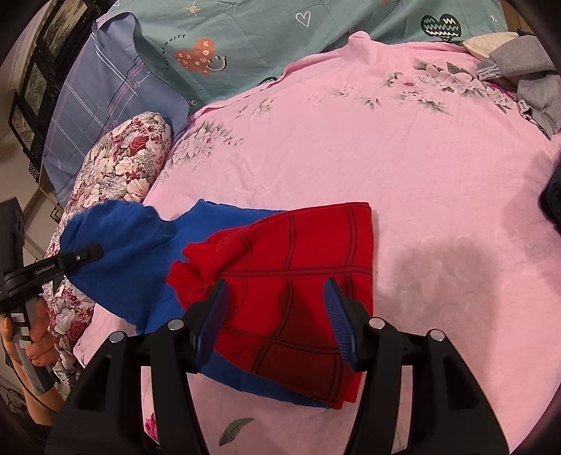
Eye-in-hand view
<question>Assess if pixel (326, 140) is at a larger distance from the camera than the red fabric at (298, 280).</question>
<answer>yes</answer>
<question>depth of pixel (207, 125)
Answer in a sentence.</question>
<answer>From the viewpoint of this photo, pixel (207, 125) is 0.527 m away.</answer>
<question>Estimate the distance between the camera and pixel (186, 285). Answer in a sentence.</question>
<answer>The z-distance from the camera to pixel (186, 285) is 0.196 m.</answer>
<question>Between pixel (181, 237) and pixel (188, 96), what's closest to the camera? Answer in a sentence.</question>
<answer>Looking at pixel (181, 237) and pixel (188, 96), what sits nearer the lens is pixel (181, 237).</answer>
